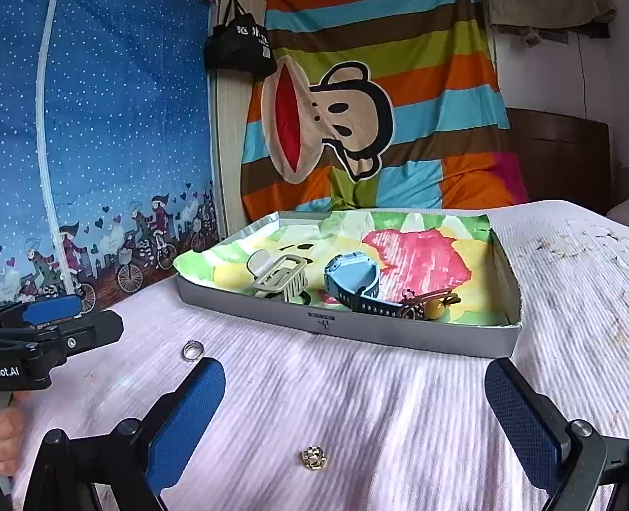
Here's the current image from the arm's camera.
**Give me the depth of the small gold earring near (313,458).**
Approximately 15.5 cm.

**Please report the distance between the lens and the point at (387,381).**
20.0 cm.

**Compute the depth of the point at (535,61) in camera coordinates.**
110.0 cm from the camera.

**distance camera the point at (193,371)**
About 9.7 cm.

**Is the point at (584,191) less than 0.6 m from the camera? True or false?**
False.

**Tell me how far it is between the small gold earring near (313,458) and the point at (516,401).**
They're about 12.8 cm apart.

